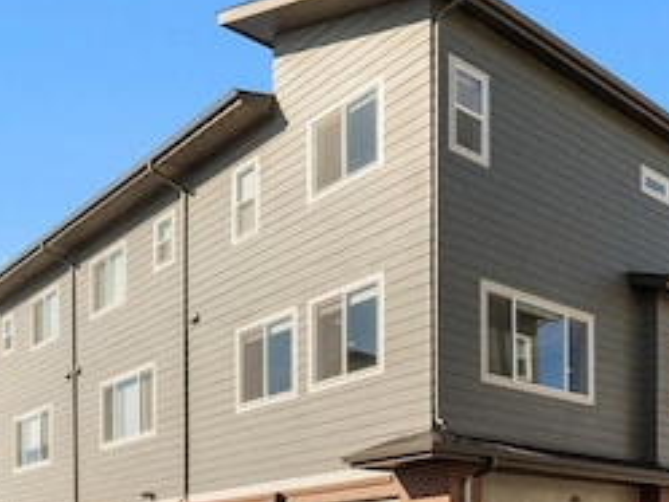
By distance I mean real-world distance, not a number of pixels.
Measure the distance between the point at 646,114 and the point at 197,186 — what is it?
910 centimetres

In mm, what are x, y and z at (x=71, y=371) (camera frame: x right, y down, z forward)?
(-6620, 3055, 30894)

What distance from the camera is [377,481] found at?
18.7m

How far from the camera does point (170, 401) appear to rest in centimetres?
2543

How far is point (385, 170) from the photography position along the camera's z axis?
19080mm

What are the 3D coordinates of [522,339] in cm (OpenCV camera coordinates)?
(307, 144, 1951)

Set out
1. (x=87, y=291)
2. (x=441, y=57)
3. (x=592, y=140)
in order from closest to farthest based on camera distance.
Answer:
1. (x=441, y=57)
2. (x=592, y=140)
3. (x=87, y=291)

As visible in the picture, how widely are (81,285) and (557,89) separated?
1446 cm

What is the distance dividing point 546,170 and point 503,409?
4.37m

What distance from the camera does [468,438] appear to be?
1762 centimetres

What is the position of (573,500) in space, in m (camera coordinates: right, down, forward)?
(4.01, 4.18, 19.93)

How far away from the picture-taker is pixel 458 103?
1875 cm

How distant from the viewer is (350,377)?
19482mm

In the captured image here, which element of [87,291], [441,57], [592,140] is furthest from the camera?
[87,291]

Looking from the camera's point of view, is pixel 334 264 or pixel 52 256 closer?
pixel 334 264

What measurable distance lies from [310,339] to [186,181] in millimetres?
6090

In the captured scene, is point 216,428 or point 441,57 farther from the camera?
point 216,428

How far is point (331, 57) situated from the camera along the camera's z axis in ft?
68.6

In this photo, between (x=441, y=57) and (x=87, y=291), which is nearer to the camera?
(x=441, y=57)

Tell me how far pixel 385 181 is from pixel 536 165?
2.89 m

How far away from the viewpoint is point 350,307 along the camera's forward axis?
19.8 m

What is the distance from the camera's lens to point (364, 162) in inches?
779

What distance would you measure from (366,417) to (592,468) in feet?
12.5
